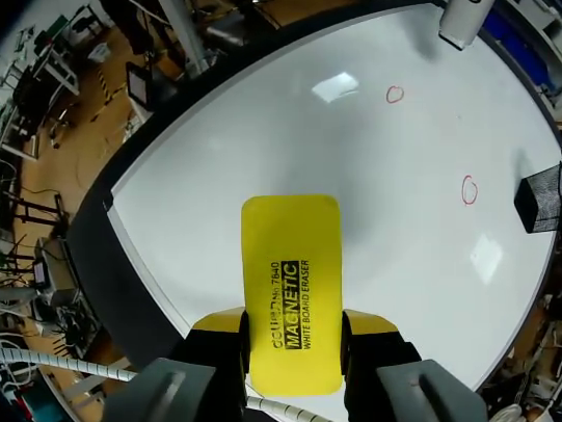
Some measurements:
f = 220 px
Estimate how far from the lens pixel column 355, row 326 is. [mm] 79 millimeters or so.
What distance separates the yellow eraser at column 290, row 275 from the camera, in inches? Somewhere near 3.6 inches.
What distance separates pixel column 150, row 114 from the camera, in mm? That's 769 millimeters.
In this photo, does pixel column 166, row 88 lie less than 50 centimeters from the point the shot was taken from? No
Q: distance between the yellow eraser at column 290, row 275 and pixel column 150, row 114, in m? My estimate is 0.999 meters.
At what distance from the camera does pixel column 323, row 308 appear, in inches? It's about 3.5 inches away.
